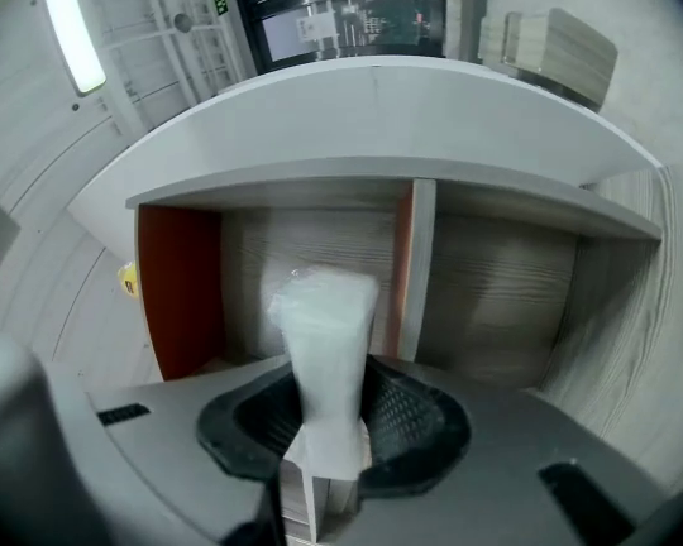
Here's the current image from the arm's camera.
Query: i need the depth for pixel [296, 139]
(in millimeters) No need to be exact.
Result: 217 millimeters
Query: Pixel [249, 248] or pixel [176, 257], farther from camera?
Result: pixel [249, 248]
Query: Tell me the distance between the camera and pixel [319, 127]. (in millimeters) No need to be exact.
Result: 211 millimeters
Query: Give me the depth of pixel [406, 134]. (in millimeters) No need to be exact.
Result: 200 millimeters
